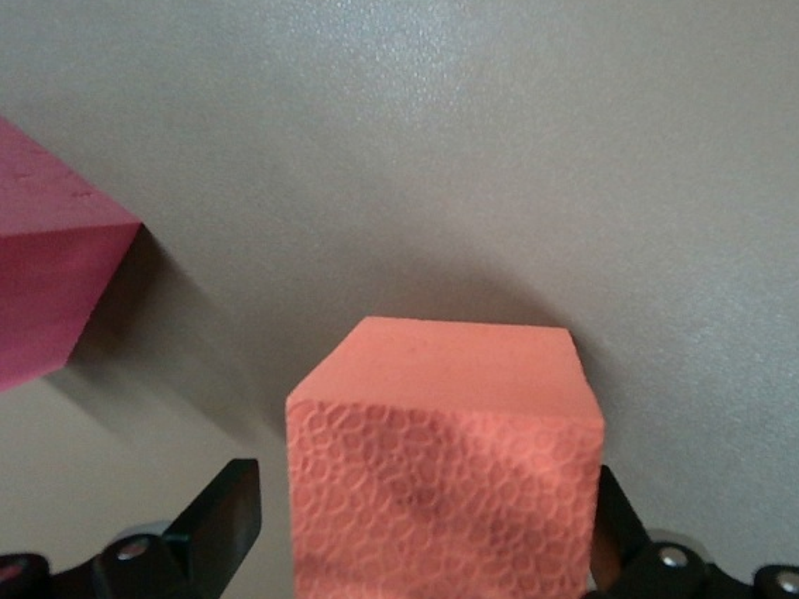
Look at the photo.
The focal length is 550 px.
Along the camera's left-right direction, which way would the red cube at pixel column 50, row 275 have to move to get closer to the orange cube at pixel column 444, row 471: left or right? right
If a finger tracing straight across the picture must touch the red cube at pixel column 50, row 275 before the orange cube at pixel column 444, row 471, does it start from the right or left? left
